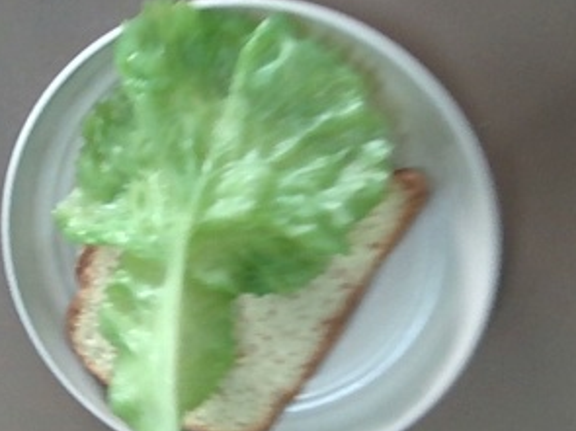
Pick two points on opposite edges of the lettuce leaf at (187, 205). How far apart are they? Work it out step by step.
True span ≈ 13.6 cm
Edge pixels: (102, 329), (305, 36)
Span in pixels = sqrt((305 - 102)^2 + (329 - 36)^2) = 356 px
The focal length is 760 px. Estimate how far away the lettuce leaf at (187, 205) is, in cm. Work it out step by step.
Depth = focal length * true span / span in pixels = 760 * 13.6 / 356 = 29.0 cm
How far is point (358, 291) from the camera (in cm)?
30.4
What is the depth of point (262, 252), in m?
0.285
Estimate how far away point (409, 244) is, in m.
0.308
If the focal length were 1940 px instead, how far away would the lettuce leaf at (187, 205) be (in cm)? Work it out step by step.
Depth = focal length * true span / span in pixels = 1940 * 13.6 / 356 = 74.1 cm
